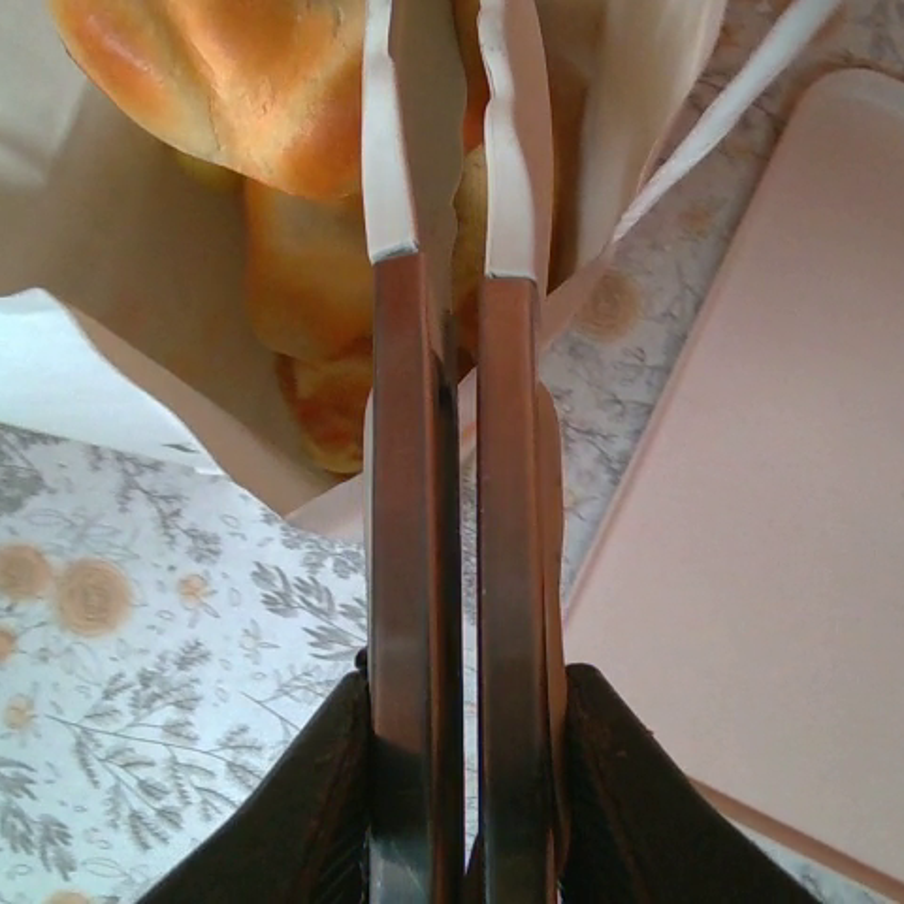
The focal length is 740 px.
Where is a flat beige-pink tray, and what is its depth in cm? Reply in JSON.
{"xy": [844, 471], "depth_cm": 37.3}
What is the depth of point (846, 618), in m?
0.366
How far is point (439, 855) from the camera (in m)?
0.075
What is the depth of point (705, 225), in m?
0.388
